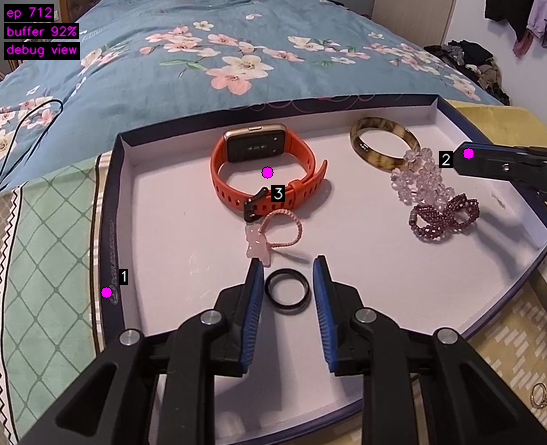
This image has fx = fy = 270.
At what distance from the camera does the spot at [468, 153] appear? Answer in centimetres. Approximately 13.2 cm
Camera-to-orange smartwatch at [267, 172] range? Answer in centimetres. Approximately 18.1 cm
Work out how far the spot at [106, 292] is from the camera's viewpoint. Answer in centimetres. Approximately 9.9 cm
